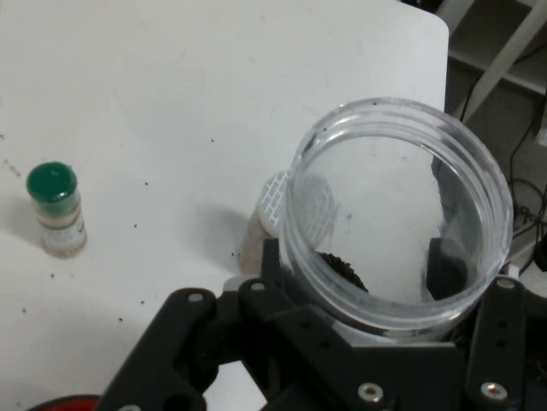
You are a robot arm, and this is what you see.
(1) Pixel (448, 13) or pixel (285, 33): which one is farther away from the camera?
Solution: pixel (448, 13)
(2) What's the extra depth of pixel (85, 77) beyond pixel (145, 276) in mm? No need to be exact.
Solution: around 99 mm
(3) Estimate the distance from the camera to pixel (179, 121). (Unit: mm) No need to be exact.
Solution: around 592 mm
(4) Depth-wise, pixel (533, 81) or pixel (237, 142): which comes first?
Solution: pixel (237, 142)
(5) Based on this photo, what's the distance between pixel (85, 77) and pixel (448, 13) in mm? No need to be exact.
Solution: around 963 mm
